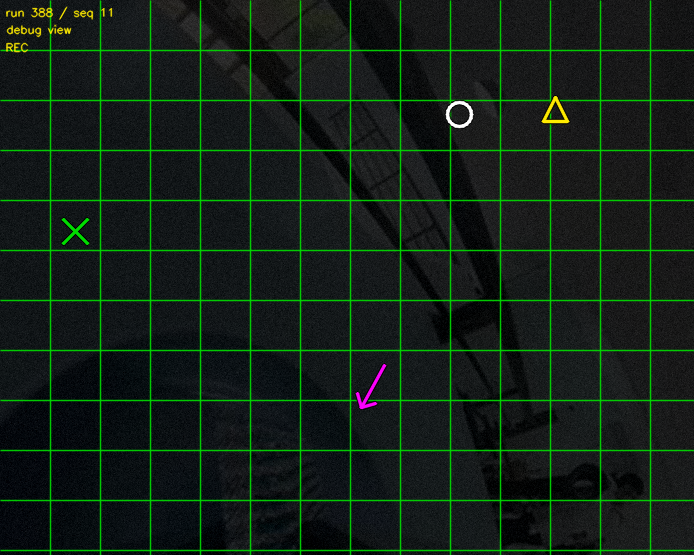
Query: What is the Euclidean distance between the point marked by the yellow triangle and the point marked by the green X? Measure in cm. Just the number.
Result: 650.9
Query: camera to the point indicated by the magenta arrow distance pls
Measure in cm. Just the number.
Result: 34.4
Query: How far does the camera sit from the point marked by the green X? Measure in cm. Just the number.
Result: 13.8
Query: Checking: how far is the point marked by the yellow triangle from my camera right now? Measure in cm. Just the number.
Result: 519.0
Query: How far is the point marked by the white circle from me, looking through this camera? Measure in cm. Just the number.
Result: 599.5
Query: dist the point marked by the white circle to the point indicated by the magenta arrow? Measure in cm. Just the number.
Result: 658.3
